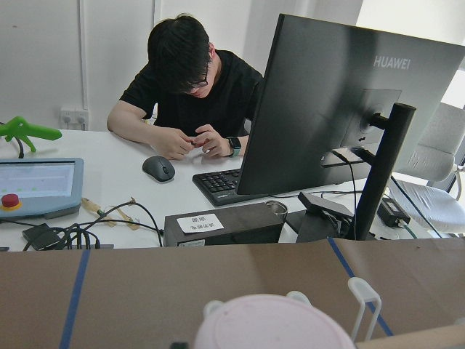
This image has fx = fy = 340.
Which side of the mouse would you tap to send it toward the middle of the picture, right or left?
left
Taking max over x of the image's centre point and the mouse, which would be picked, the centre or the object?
the centre
